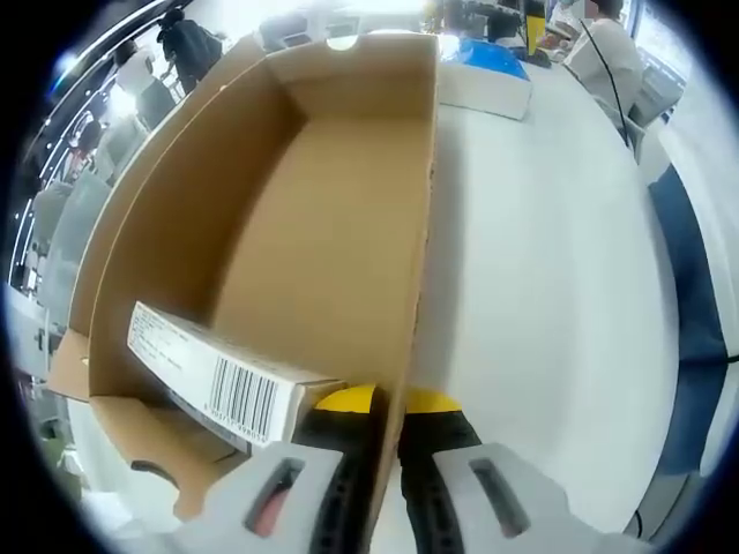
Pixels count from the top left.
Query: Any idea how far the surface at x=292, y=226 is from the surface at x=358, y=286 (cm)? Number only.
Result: 6.7
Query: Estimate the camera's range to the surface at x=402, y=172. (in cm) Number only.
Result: 16.9
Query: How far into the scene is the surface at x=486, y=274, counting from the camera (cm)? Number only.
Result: 14.2
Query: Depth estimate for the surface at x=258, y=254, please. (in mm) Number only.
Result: 157
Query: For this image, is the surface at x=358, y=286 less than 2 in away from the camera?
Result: No.
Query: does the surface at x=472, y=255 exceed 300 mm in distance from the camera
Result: No.
